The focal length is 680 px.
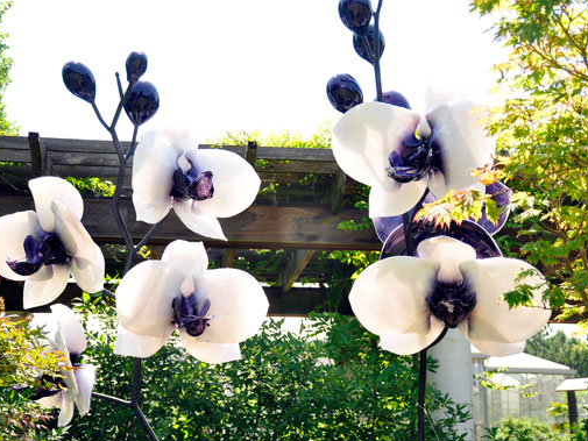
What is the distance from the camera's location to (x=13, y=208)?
153 inches

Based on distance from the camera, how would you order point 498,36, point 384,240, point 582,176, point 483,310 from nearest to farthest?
point 483,310 < point 384,240 < point 498,36 < point 582,176

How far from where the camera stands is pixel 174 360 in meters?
2.98

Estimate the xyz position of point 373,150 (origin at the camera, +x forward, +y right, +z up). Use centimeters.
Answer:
(83, 10, 9)

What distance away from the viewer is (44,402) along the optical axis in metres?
1.16

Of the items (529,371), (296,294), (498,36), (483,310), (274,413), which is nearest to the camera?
(483,310)

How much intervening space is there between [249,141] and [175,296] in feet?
8.06

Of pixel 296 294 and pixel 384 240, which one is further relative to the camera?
pixel 296 294

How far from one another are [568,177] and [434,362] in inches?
80.3

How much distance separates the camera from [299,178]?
13.1ft

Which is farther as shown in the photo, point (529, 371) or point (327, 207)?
point (529, 371)

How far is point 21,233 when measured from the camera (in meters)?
1.08

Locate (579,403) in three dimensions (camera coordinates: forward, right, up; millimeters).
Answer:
(21841, 9233, -5917)

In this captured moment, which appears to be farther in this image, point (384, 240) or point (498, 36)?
point (498, 36)

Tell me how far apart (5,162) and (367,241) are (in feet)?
6.80

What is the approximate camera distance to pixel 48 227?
106cm

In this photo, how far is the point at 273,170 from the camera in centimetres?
377

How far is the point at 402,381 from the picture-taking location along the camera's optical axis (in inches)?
117

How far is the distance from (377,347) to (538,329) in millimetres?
3153

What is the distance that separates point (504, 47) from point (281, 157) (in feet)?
6.92

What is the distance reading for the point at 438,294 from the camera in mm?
827

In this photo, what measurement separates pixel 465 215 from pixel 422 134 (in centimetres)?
31

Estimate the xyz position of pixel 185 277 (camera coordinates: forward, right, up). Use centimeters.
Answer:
(101, -16, -8)
